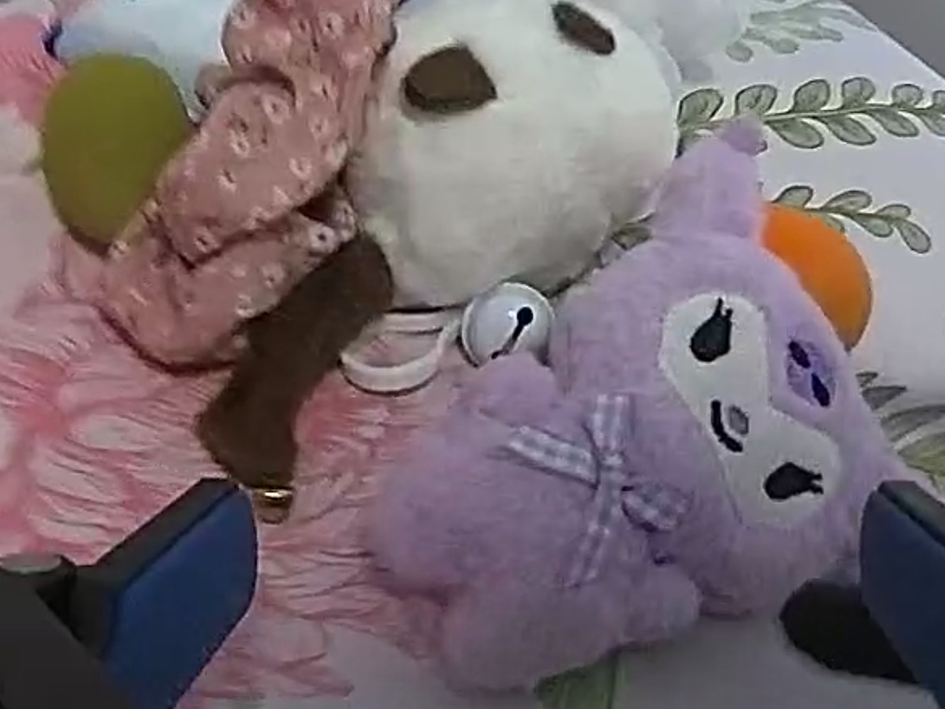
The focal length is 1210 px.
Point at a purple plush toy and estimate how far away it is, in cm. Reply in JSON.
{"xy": [693, 457], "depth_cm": 21.6}
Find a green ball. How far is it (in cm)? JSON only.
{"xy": [118, 113], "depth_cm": 28.4}
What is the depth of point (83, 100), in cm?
28.4
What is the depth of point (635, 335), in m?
0.225
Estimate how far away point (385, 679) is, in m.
0.214
